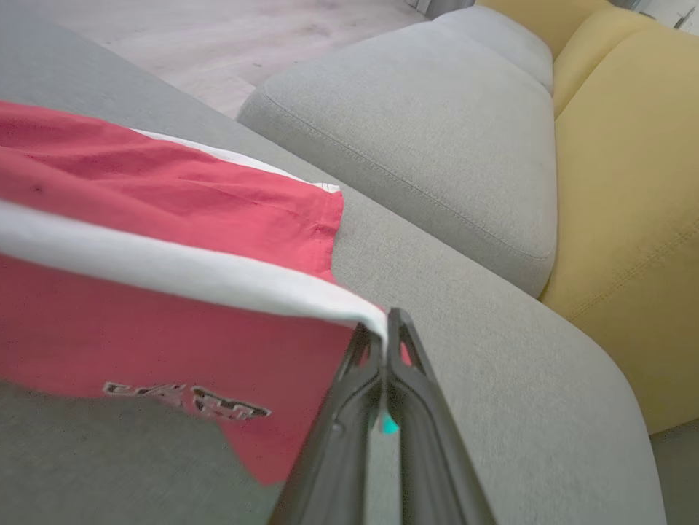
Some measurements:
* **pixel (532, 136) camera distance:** 806 millimeters
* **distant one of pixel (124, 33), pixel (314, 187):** Pixel (124, 33)
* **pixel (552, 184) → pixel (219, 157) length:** 639 millimeters
